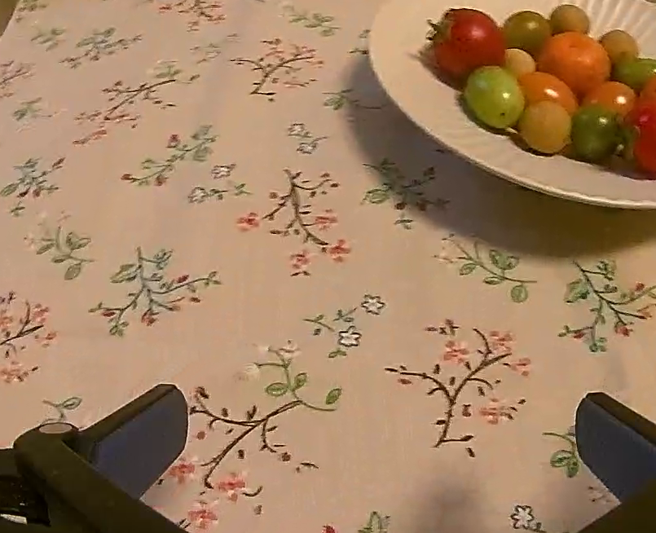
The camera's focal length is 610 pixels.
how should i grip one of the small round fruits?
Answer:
Gently, with light force to avoid squashing it.
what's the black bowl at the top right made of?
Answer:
It's not black, it's a white or cream dish with a ribbed inside, and I can't tell the material for sure.
Seen from the camera, which is farther off, the point at [85, 504] or the point at [609, 55]? Answer in a sentence.
Answer:
When the point at [85, 504] and the point at [609, 55] are compared by camera distance, the farther is the point at [609, 55].
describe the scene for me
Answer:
A gripper with two dark fingers is over a surface covered in pale cloth with a floral branch pattern. At the upper right, a light ribbed dish holds small round red, orange, green and yellowish produce that looks like tomatoes. The area between the fingers is empty apart from the printed cloth.
Could you estimate how far the flowered desk at pixel [238, 203] is from the camera? Answer in a sentence.
Answer:
The depth of the flowered desk at pixel [238, 203] is 0.283 meters.
